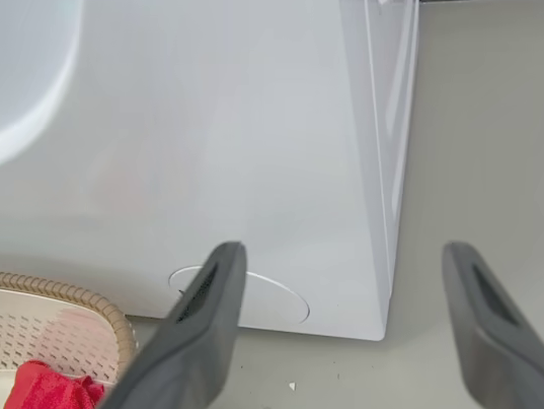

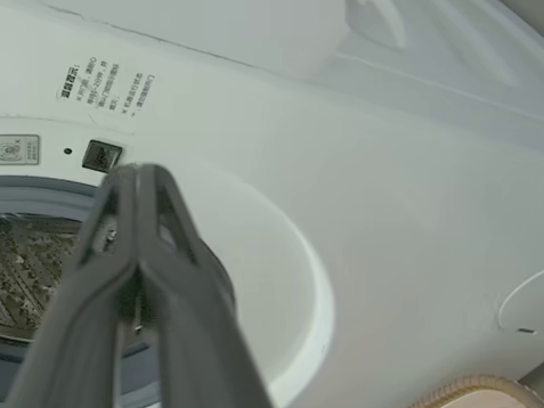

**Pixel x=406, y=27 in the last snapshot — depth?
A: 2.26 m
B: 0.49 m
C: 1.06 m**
B

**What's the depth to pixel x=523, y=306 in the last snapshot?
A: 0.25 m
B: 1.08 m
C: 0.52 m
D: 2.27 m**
C

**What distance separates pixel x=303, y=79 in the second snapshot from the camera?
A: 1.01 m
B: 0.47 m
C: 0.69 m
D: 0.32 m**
D

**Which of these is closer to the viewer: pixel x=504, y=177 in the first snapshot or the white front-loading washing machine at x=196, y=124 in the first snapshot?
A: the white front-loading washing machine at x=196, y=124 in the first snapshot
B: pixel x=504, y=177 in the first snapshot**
A

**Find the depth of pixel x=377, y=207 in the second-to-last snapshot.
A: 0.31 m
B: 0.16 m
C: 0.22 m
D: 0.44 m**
A

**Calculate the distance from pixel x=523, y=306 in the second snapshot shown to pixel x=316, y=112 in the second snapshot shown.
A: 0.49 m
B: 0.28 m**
B

